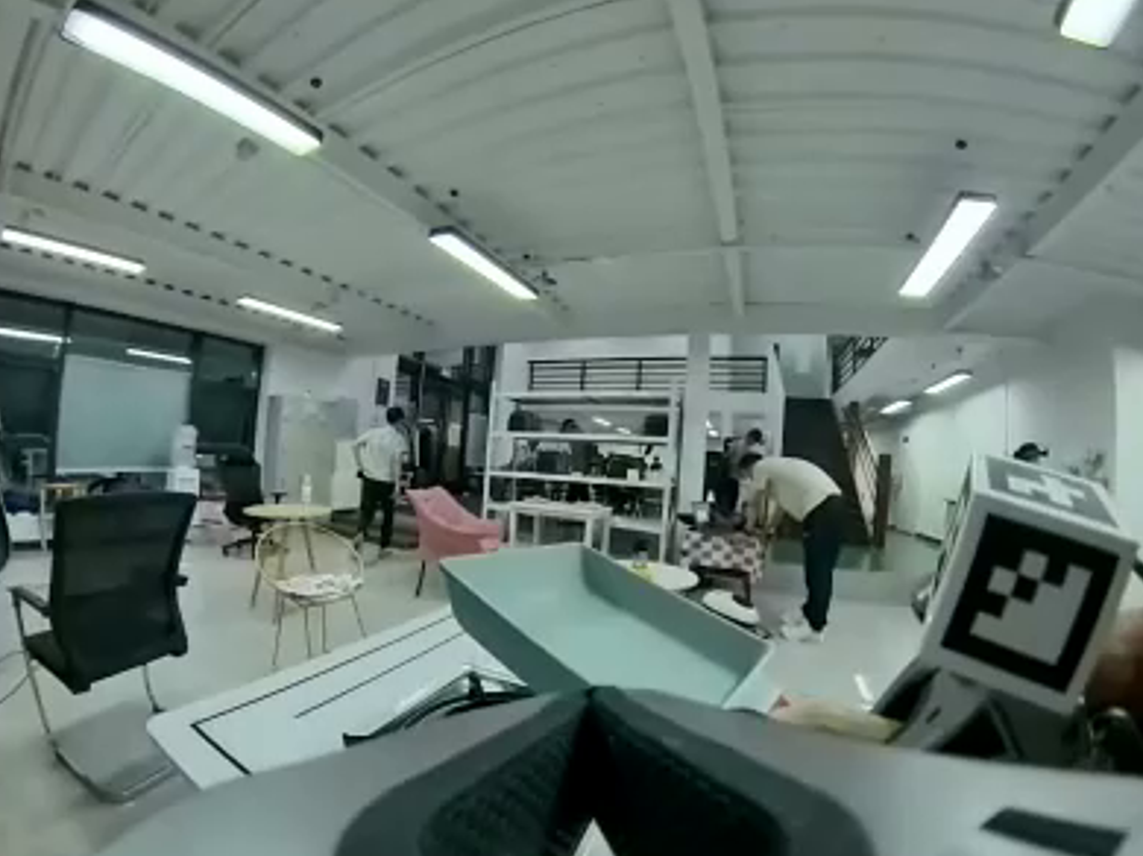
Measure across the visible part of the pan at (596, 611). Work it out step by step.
Physical span ≈ 22.8 cm
Edge pixels: (452, 607), (753, 635)
Span in pixels = sqrt((753 - 452)^2 + (635 - 607)^2) = 302 px
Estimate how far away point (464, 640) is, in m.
0.80
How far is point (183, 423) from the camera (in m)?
4.13
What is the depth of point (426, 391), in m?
4.82
